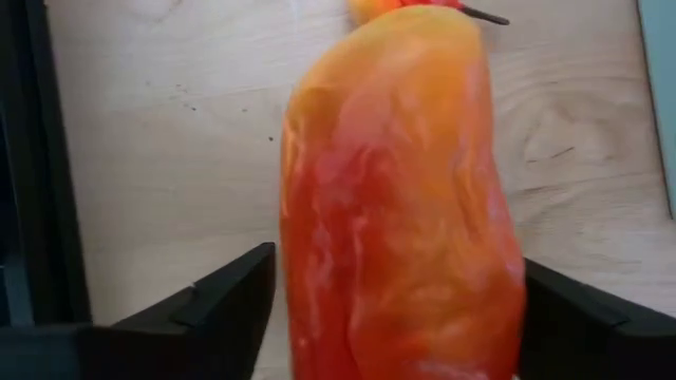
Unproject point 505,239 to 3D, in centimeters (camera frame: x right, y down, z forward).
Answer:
(3.8, 1.0, 7.8)

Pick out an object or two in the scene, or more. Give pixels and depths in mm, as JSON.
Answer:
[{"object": "orange-red oval fruit", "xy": [402, 212], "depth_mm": 73}]

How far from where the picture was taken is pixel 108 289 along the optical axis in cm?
11.9

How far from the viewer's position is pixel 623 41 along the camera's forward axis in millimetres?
113

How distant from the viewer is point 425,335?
0.230 feet

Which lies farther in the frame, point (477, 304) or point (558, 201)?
point (558, 201)

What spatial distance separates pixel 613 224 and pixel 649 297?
27 millimetres

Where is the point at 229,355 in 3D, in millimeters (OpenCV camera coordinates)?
(-24, 35, 73)

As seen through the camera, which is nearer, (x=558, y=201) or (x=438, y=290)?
(x=438, y=290)

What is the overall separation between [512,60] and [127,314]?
16.0 cm

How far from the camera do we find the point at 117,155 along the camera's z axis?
12.0 cm

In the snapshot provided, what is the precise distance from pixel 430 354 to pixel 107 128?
0.126 metres

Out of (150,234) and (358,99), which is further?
(150,234)

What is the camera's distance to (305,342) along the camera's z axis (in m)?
0.077

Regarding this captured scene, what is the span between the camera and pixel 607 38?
11.3 cm

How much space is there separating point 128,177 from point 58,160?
0.80 inches

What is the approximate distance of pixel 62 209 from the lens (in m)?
0.107

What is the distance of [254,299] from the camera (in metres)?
0.085
